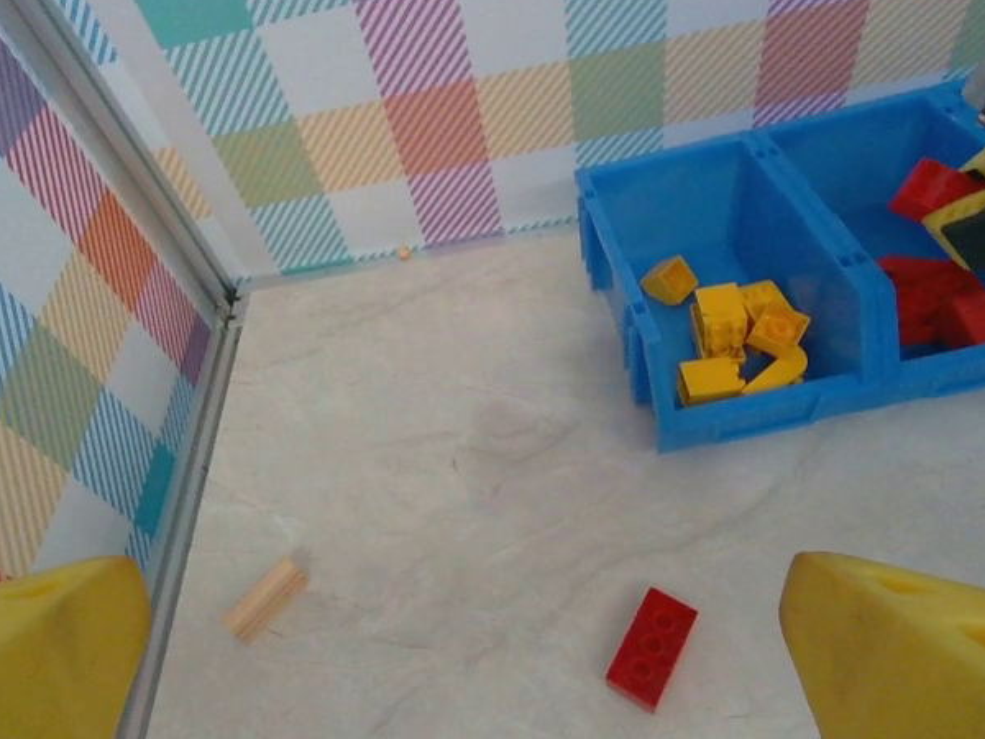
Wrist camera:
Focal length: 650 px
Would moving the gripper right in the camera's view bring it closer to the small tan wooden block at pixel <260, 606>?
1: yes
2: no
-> 2
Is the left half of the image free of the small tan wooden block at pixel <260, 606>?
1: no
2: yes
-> 1
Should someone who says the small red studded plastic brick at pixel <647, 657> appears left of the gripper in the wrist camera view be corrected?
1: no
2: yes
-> 2
